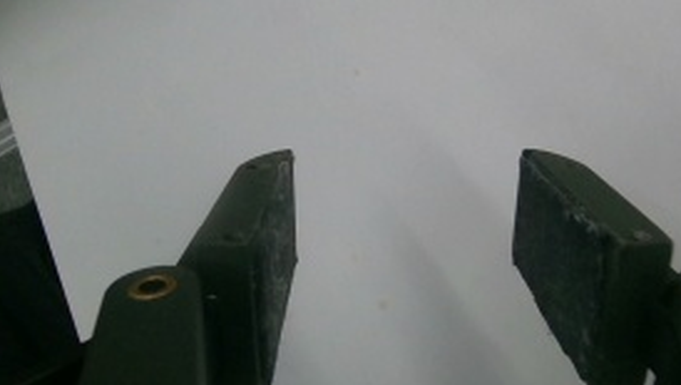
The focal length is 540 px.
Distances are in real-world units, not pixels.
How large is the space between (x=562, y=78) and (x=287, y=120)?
0.099 metres

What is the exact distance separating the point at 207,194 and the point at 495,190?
10.0cm

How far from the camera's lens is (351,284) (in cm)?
16.6

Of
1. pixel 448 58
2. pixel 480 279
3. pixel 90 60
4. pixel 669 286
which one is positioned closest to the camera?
pixel 669 286

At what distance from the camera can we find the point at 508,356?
0.477 ft

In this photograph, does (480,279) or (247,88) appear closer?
(480,279)

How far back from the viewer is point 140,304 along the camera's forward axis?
0.066 metres

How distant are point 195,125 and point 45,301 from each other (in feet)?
0.294

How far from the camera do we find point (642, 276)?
0.226 ft

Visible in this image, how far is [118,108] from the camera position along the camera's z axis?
22.6cm

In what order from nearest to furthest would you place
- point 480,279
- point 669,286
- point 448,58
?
point 669,286, point 480,279, point 448,58

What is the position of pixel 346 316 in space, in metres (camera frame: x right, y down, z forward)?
(0.002, 0.037, 0.162)

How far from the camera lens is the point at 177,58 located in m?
0.230

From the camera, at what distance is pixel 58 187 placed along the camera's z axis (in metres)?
0.214

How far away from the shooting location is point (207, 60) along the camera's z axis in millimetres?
225

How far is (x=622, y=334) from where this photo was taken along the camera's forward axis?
2.82 inches

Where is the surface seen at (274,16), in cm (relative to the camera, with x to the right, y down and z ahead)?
(-2.8, -7.5, 22.8)

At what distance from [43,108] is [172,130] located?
0.226ft

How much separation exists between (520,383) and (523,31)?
122 millimetres

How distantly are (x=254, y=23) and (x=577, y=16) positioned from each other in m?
0.129

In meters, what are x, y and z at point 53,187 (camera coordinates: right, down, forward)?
(-0.112, -0.002, 0.215)

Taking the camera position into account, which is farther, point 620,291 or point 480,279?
point 480,279

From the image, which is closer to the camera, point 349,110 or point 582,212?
point 582,212
